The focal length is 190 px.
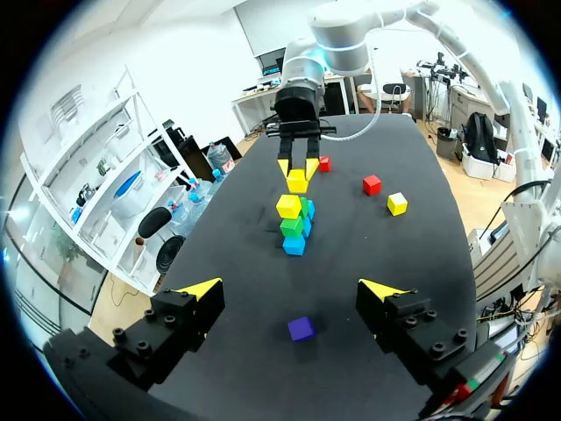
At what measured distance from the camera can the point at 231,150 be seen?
2188 millimetres

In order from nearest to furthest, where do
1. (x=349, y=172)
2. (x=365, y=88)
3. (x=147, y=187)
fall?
(x=349, y=172), (x=147, y=187), (x=365, y=88)

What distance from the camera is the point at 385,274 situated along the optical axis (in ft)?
0.865

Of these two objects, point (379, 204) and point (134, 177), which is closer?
point (379, 204)

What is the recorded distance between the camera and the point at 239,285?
329mm

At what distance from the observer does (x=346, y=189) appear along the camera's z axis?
41.7cm

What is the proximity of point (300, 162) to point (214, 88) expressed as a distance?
261.3 centimetres

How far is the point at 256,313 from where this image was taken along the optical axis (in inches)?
11.12

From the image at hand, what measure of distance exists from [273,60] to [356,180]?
3438 mm

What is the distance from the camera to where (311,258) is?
12.88 inches

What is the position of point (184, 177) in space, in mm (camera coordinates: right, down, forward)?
(-1088, -381, 1672)

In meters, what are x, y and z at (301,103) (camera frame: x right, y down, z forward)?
(0.021, -0.182, 0.265)

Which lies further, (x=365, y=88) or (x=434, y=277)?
(x=365, y=88)

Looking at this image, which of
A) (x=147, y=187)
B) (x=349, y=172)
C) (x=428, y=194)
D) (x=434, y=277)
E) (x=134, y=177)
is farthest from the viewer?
(x=147, y=187)

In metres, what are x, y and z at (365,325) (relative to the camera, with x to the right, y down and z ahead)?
(0.112, 0.165, 0.221)

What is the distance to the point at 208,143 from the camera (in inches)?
90.26

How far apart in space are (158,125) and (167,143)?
193 millimetres

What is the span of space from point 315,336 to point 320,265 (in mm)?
125

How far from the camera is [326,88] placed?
6.559 ft

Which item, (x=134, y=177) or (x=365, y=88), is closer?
(x=134, y=177)

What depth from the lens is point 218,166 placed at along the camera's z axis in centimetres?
205.1

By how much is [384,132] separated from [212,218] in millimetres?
633

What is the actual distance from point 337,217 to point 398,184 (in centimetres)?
17.5
